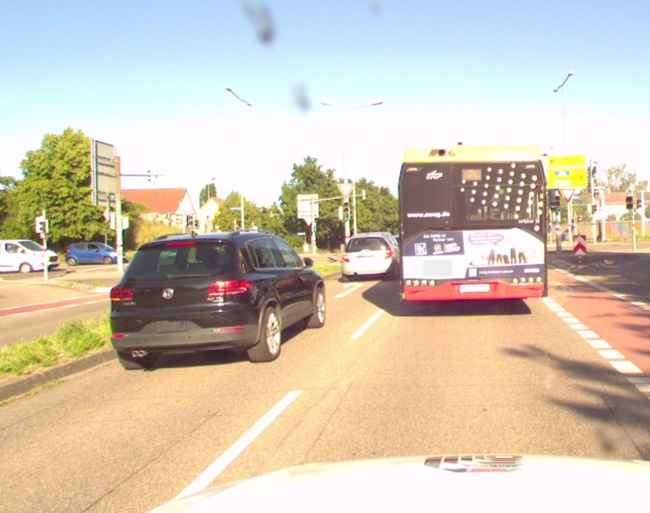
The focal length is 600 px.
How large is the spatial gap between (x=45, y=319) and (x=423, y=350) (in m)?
10.8

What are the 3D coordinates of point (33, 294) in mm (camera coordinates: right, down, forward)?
(-9999, 1292, 25035)

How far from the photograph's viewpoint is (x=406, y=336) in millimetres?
8888

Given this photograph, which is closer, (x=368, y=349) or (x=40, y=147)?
(x=368, y=349)

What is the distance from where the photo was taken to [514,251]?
9.73 m

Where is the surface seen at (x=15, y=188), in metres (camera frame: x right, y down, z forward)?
(-32.48, -7.61, 76.00)

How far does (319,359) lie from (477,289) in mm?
3503

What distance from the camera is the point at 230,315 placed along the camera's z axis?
7.06 metres

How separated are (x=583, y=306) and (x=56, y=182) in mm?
58215

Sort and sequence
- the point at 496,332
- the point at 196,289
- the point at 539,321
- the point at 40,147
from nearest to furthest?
the point at 196,289 < the point at 496,332 < the point at 539,321 < the point at 40,147

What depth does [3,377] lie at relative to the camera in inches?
304

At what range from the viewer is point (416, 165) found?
10.1 meters

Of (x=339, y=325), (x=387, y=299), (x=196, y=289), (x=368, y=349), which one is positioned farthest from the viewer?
(x=387, y=299)

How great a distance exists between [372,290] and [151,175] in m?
27.2

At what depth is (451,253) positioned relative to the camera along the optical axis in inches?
392

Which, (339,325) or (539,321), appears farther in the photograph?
(339,325)

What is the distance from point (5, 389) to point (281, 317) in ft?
9.74

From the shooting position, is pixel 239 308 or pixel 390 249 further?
pixel 390 249

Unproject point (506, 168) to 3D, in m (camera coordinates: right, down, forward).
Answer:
(3.10, -1.46, 9.68)

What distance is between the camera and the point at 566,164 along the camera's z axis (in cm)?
2840

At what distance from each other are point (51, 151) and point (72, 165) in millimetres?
3270

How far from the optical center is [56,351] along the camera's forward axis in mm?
9012

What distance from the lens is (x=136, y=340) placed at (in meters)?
7.25
